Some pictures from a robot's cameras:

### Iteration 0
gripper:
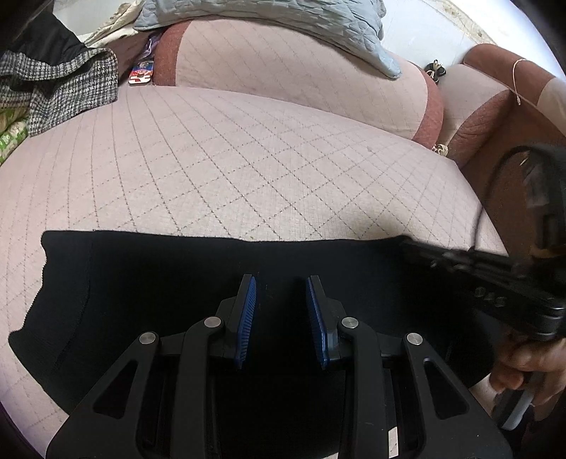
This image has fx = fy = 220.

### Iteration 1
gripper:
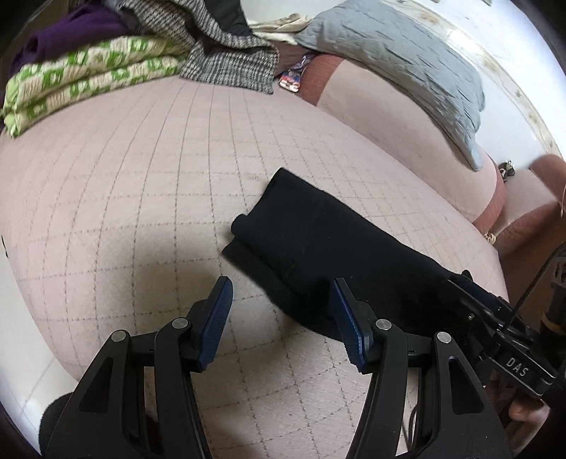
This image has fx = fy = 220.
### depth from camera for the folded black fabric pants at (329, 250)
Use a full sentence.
Along the camera's viewing axis, the folded black fabric pants at (329, 250) are 174 millimetres out.

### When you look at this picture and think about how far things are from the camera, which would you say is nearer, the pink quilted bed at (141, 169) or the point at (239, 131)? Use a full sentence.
Comparing the pink quilted bed at (141, 169) and the point at (239, 131), the smaller distance from the camera belongs to the pink quilted bed at (141, 169).

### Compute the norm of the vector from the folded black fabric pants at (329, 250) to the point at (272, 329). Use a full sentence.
Taking depth into account, the folded black fabric pants at (329, 250) and the point at (272, 329) are 77 millimetres apart.

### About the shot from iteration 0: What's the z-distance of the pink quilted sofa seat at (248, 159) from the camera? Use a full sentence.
Seen from the camera, the pink quilted sofa seat at (248, 159) lies at a depth of 234 millimetres.

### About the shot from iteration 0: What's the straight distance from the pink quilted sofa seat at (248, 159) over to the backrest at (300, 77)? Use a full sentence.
The pink quilted sofa seat at (248, 159) and the backrest at (300, 77) sit about 304 millimetres from each other.

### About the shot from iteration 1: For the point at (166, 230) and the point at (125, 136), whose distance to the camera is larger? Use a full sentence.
Looking at the point at (166, 230) and the point at (125, 136), the one further back is the point at (125, 136).

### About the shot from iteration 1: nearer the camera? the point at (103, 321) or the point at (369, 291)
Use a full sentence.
Of the point at (103, 321) and the point at (369, 291), the one in front from the camera's view is the point at (103, 321).

